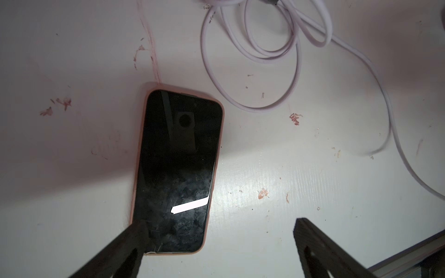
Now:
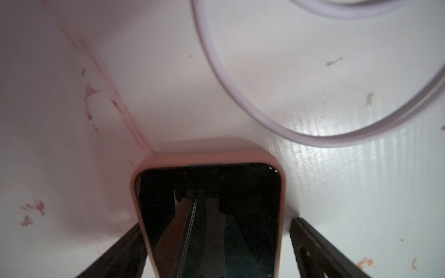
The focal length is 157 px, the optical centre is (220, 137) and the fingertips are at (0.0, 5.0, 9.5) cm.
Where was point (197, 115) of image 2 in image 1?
[189, 77]
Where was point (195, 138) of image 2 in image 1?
[185, 87]
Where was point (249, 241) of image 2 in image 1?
[203, 147]
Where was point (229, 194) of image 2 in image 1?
[197, 115]
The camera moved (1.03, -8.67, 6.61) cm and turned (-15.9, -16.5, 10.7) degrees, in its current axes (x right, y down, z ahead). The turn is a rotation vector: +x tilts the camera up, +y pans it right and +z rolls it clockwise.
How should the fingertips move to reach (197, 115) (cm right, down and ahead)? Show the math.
In image 1: (189, 77)
Lens distortion: small
With the camera's turn undone = (189, 77) rotated by (15.9, 16.5, -10.7) degrees = (217, 26)
Disparity in y = 26 − 115 = -89 px
Pixels from centre = 26 − 137 = -111 px
Depth = (focal length × move down − pixels from centre × move ahead) ÷ disparity = (157 × (-8.67) − (-111) × 6.61) ÷ (-89) = (-1361.19 − (-733.71)) ÷ (-89) = -627.48 ÷ (-89) = 7.1 cm
Right of the camera = (x − centre x) × depth ÷ focal length = (197 − 220) × 7.1 ÷ 157 = -1.0 cm
Down from the camera = (y − centre y) × depth ÷ focal length = (115 − 137) × 7.1 ÷ 157 = -1.0 cm
From the fingertips = (right, down, depth) − fingertips = (-1.0, -1.0, 7.1) − (0.0, 5.0, 9.5) = (-1.0, -6.0, -2.4) cm
Is that point where the fingertips would close? no
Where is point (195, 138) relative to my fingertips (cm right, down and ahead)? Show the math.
In image 1: (185, 87)
Lens distortion: small
With the camera's turn undone = (185, 87) rotated by (15.9, 16.5, -10.7) degrees = (215, 40)
Disparity in y = 40 − 138 = -98 px
Pixels from centre = 40 − 137 = -97 px
Depth = (focal length × move down − pixels from centre × move ahead) ÷ disparity = (157 × (-8.67) − (-97) × 6.61) ÷ (-98) = (-1361.19 − (-641.17)) ÷ (-98) = -720.02 ÷ (-98) = 7.3 cm
Right of the camera = (x − centre x) × depth ÷ focal length = (195 − 220) × 7.3 ÷ 157 = -1.2 cm
Down from the camera = (y − centre y) × depth ÷ focal length = (138 − 137) × 7.3 ÷ 157 = 0.0 cm
From the fingertips = (right, down, depth) − fingertips = (-1.2, 0.0, 7.3) − (0.0, 5.0, 9.5) = (-1.2, -5.0, -2.2) cm
Is that point where the fingertips would close? no
